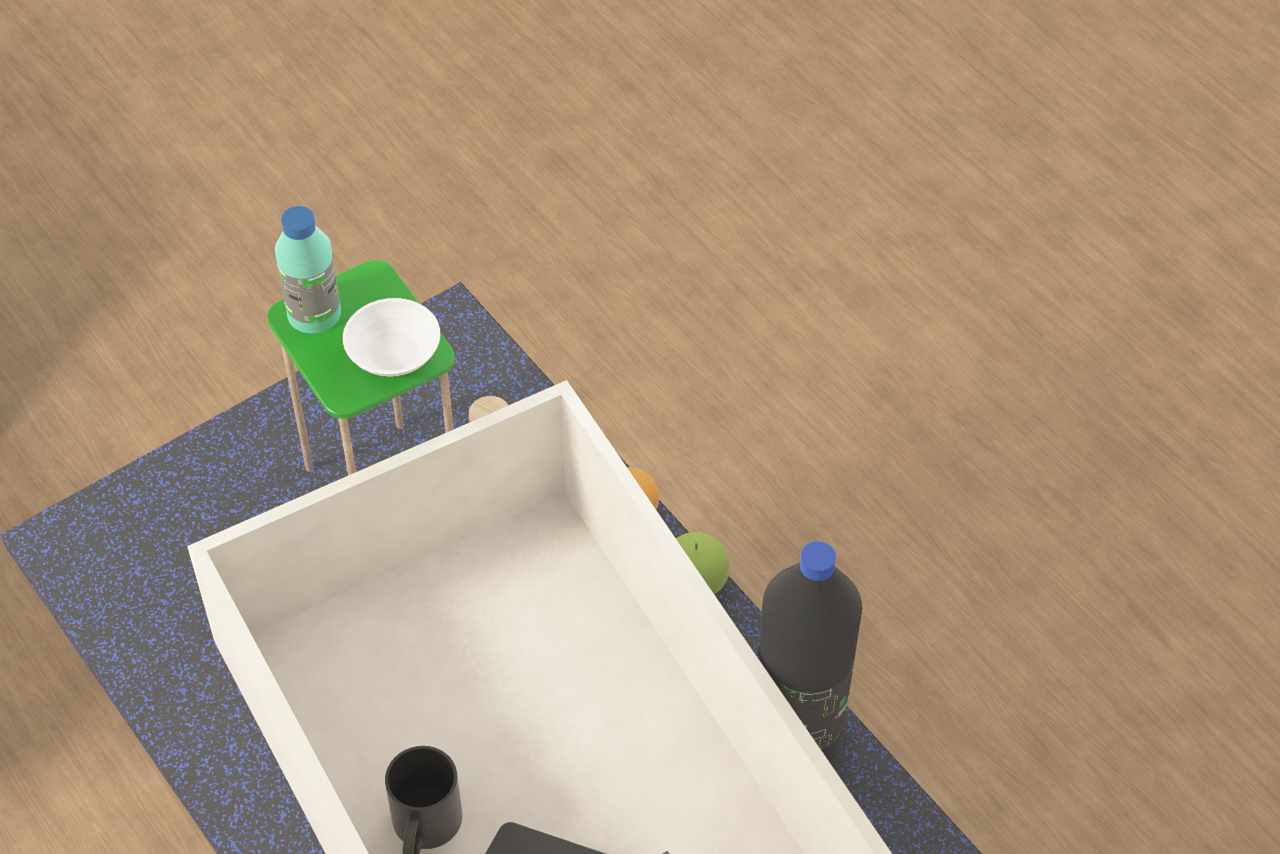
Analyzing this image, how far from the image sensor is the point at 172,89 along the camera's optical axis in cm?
362.8

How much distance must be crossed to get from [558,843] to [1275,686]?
1.323 meters

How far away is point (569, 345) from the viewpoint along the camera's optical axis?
3.316 m

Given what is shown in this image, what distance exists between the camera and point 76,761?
114.27 inches

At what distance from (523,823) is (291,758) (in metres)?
0.233

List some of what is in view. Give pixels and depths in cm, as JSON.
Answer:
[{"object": "bottle", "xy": [812, 641], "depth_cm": 195.1}]

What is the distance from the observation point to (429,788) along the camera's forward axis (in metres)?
2.122

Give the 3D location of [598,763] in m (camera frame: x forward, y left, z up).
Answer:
(2.143, 0.040, -0.321)

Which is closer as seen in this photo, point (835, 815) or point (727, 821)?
point (835, 815)

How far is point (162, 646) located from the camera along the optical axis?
222.1 cm

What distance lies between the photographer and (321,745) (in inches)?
84.77

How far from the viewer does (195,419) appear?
10.603 ft

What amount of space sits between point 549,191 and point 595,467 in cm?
137.2

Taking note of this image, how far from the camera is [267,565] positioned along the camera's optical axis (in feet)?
7.064

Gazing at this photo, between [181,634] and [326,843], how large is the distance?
30.4 cm

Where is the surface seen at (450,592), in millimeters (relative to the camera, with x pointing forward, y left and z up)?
(2257, 190, -166)

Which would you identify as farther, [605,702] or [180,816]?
[180,816]
